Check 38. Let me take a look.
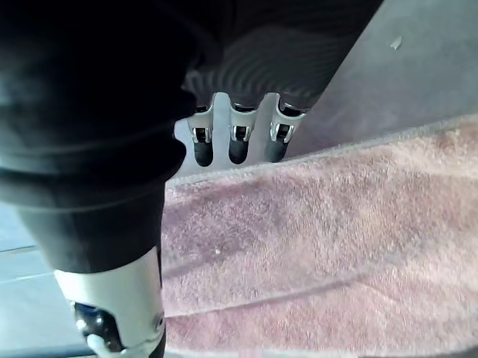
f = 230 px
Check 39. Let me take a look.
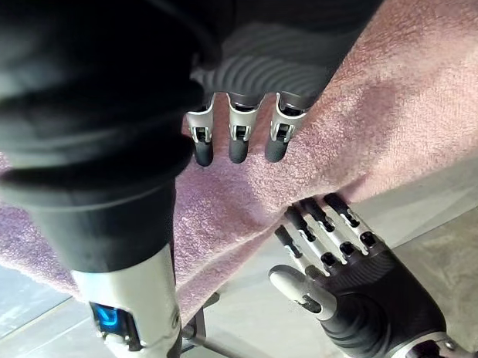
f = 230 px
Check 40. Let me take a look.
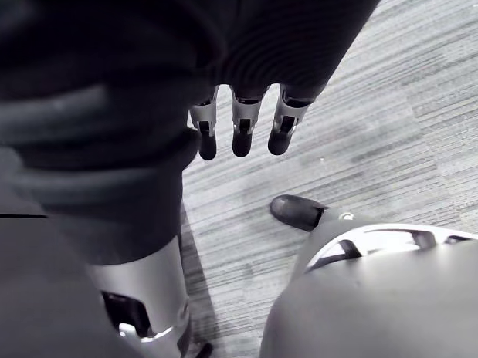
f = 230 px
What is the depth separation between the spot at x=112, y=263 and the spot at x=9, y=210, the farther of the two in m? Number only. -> 0.176
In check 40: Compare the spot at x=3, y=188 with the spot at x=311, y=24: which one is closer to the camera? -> spot at x=311, y=24
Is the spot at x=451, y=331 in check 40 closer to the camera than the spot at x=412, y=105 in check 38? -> Yes.
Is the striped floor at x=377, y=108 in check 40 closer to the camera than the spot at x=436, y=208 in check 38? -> No.
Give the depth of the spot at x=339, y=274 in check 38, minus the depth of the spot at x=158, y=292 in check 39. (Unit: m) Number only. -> 0.134
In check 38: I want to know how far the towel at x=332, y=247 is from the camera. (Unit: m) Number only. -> 0.208
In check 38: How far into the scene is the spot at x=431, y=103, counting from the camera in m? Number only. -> 0.197
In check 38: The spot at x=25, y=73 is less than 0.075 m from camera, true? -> Yes.
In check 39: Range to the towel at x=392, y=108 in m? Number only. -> 0.199
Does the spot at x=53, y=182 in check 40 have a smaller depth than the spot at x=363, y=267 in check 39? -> Yes.
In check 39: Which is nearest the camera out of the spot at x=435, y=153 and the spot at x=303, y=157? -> spot at x=303, y=157
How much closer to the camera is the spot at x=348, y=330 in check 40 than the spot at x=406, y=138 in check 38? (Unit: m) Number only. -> 0.121
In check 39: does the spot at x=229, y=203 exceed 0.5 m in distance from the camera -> No.
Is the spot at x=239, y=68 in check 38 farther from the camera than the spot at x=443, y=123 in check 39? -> No.
